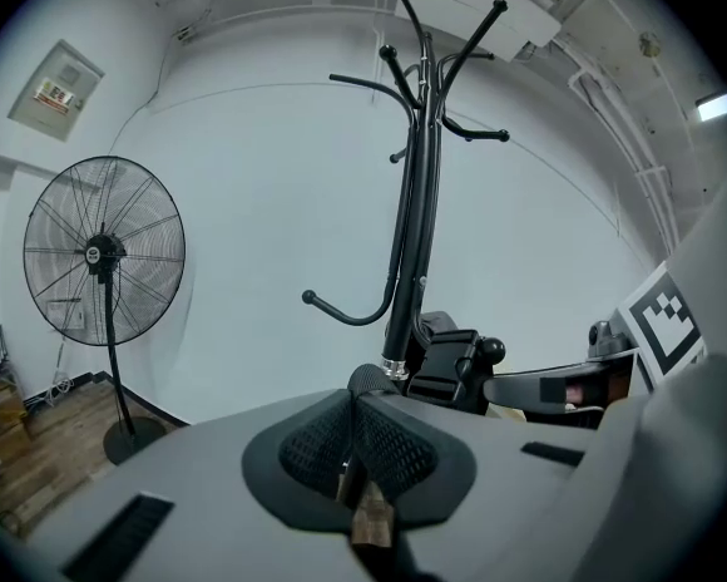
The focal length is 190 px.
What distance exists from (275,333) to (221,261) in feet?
1.429

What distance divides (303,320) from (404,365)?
648 mm

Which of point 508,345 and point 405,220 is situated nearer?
point 405,220

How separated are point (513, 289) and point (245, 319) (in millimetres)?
1429

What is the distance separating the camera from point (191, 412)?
0.774 m

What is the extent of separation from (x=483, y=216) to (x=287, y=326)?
114.6cm

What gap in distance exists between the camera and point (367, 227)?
0.836 metres

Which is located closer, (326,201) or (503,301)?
(326,201)

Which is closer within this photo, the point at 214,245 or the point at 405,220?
the point at 405,220

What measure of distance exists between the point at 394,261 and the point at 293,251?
66.7 centimetres

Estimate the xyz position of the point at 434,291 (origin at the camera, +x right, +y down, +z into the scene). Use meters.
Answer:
(0.338, 0.002, 0.881)

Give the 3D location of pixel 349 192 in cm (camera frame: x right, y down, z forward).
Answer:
(-6.3, -45.7, 82.5)

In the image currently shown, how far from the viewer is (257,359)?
798 millimetres

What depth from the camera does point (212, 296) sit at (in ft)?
2.505

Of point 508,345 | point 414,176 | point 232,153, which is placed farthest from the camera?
point 508,345

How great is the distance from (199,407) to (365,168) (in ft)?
5.257

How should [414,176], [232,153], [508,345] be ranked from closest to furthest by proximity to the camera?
[414,176]
[232,153]
[508,345]

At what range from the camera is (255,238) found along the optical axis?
2.570 ft

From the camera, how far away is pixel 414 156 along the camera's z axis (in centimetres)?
24.4

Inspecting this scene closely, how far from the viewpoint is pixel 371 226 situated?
83.8 cm

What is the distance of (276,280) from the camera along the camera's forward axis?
2.619 feet

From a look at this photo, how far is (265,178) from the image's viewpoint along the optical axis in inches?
30.85

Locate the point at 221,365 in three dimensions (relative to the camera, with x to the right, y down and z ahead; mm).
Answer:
(-723, 378, 779)
